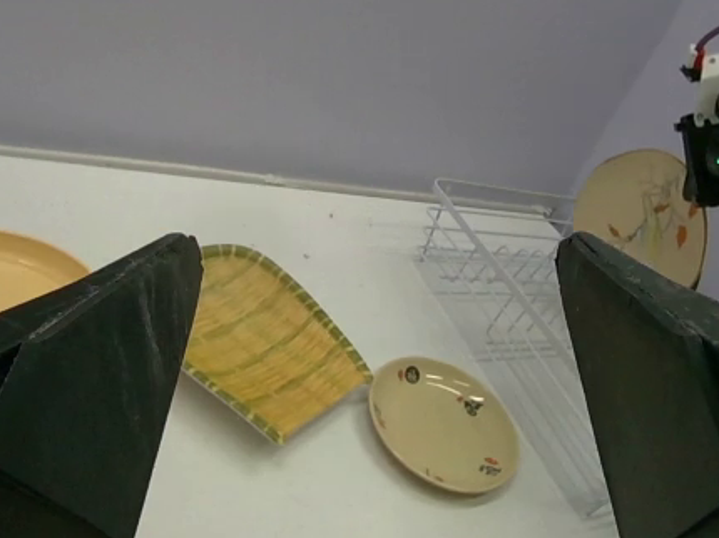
Does a 36 cm opening suffice to grasp the beige plate seen at x=445, y=423 across its width? Reply YES or NO. Answer: YES
Find the distance between the beige plate seen at x=445, y=423 and the camera. Answer in cm. Answer: 61.5 cm
For this image, determine the depth of the grid plate seen at x=263, y=340. Answer in cm. Answer: 60.1 cm
